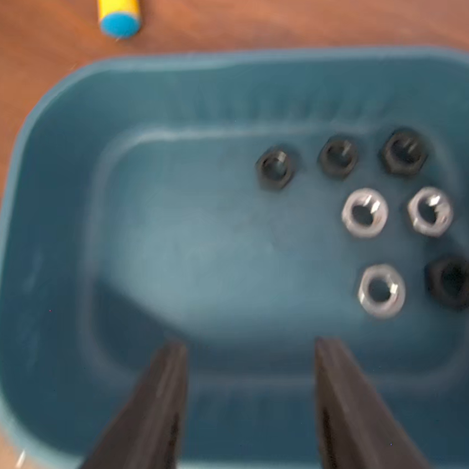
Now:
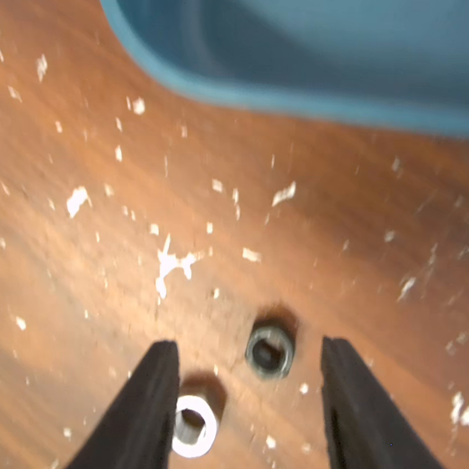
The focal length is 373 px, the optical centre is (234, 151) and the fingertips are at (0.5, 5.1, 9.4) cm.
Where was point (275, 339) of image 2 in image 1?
out of view
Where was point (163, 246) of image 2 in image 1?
out of view
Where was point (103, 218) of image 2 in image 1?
out of view
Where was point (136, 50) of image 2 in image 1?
[13, 435]
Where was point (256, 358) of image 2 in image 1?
out of view
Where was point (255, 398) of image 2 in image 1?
out of view
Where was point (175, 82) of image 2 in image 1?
[49, 466]
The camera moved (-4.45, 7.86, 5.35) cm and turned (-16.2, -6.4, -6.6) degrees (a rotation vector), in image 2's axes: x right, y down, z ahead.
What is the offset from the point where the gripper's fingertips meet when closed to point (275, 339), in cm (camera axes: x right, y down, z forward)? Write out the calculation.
Same point in image 1: out of view, so can't triangulate
Depth by eye: about 16.7 cm
Right of the camera: about 1.8 cm
Down from the camera: about 7.8 cm
Offset = (right, down, depth) - fingertips = (1.8, 7.8, 16.7) - (0.5, 5.1, 9.4) = (1.3, 2.7, 7.3) cm
Between the fingers? no
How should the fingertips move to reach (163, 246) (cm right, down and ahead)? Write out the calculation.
Same point in image 1: out of view, so can't triangulate
Depth by eye: about 18.5 cm
Right of the camera: about -3.6 cm
Down from the camera: about 4.4 cm
Offset = (right, down, depth) - fingertips = (-3.6, 4.4, 18.5) - (0.5, 5.1, 9.4) = (-4.1, -0.7, 9.1) cm
Between the fingers? no
